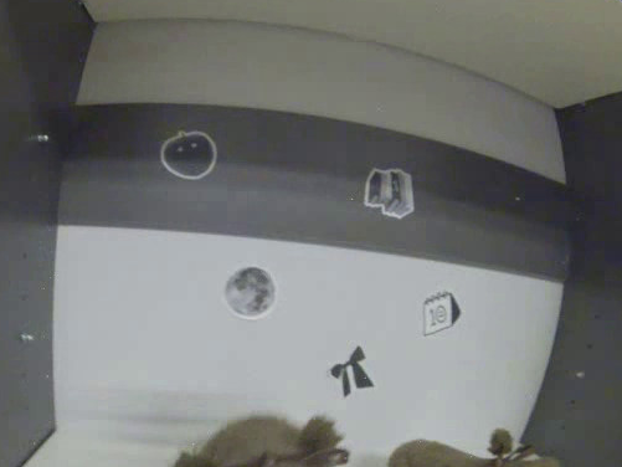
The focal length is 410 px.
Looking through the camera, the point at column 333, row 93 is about 311 mm away.
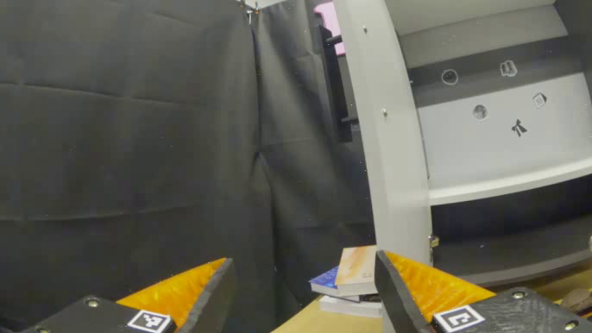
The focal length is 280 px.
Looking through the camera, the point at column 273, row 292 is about 1143 mm away.
